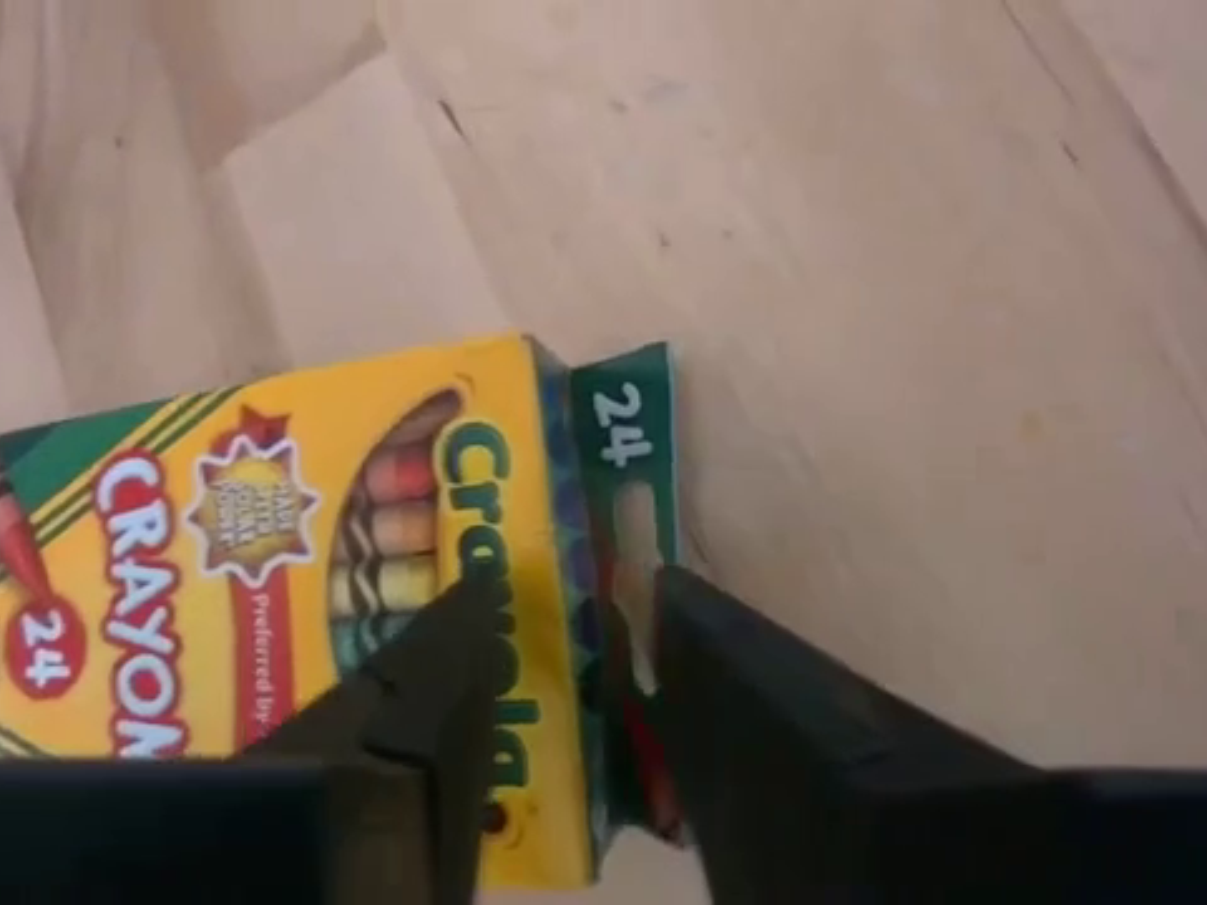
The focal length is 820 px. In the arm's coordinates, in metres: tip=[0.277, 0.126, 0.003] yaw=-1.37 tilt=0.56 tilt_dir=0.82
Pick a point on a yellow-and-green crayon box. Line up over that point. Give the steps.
Yellow-and-green crayon box: at (310, 592)
Going straight down, the gripper lands at: (596, 594)
Offset right in the picture ≈ -0.034 m
Offset up in the picture ≈ 0.001 m
Picture right, in the arm's axes = (cos(yaw), sin(yaw)) = (cos(-1.37), sin(-1.37)) = (0.199, -0.980)
Picture up, in the arm's axes = (-sin(yaw), cos(yaw)) = (0.980, 0.199)
Move = offset right × picture right + offset up × picture up = -0.034 × (0.199, -0.980) + 0.001 × (0.980, 0.199) = (-0.006, 0.034) m
Goal = tip + move = (0.277, 0.126) + (-0.006, 0.034) = (0.271, 0.160) m
Distance to move = √((-0.006)² + 0.034²) = 0.035 m
Lined up to begin with (within 0.02 m)? 0.035 ≥ 0.02, so no
